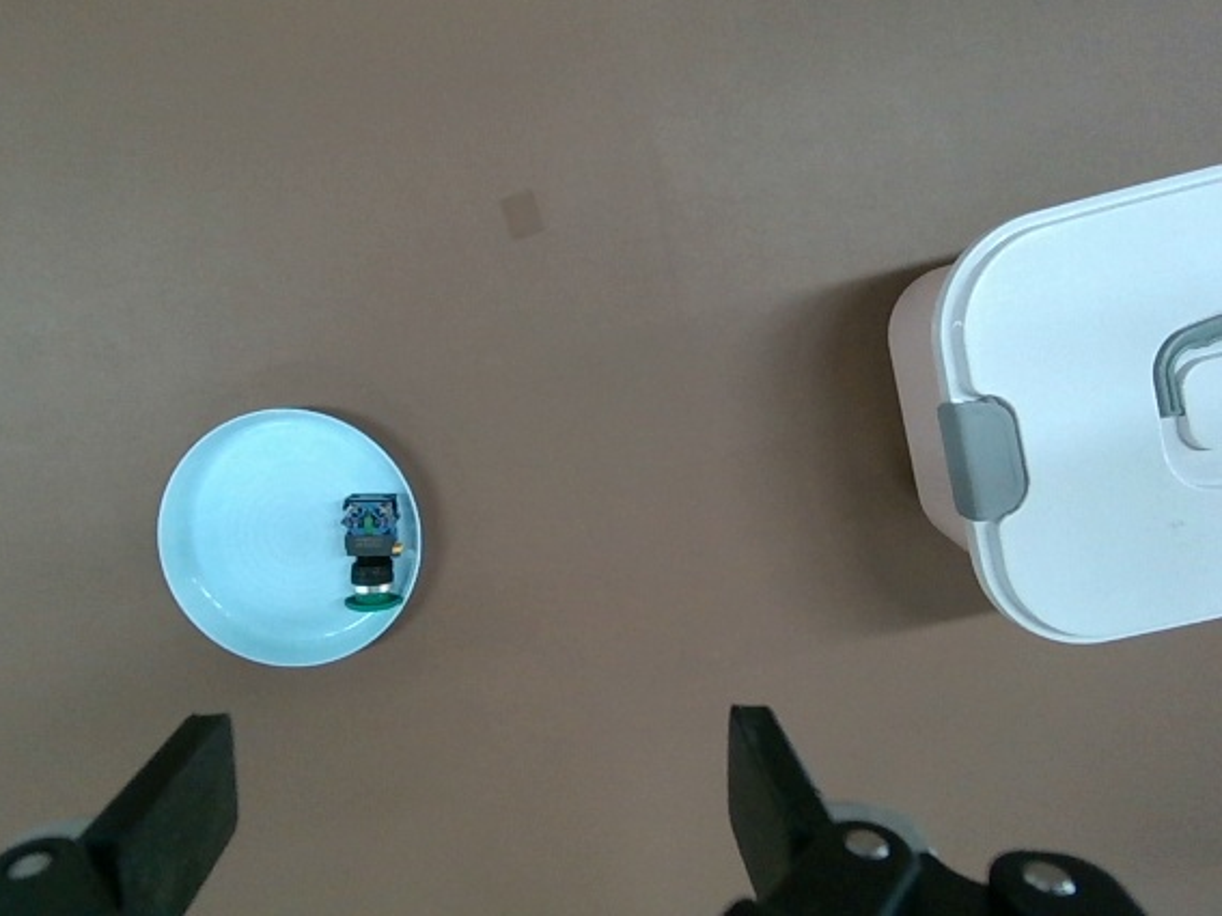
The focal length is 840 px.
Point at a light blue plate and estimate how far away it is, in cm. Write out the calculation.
Pixel: (253, 537)
Endpoints: (289, 410), (289, 664)
Span in the image = 664 - 410 = 254 px
Physical span ≈ 18.1 cm
Depth = focal length · physical span / span in the image = 840 · 18.1 / 254 = 59.9 cm
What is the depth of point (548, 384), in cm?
58.6
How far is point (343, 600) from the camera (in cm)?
59.9
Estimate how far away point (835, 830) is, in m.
0.108
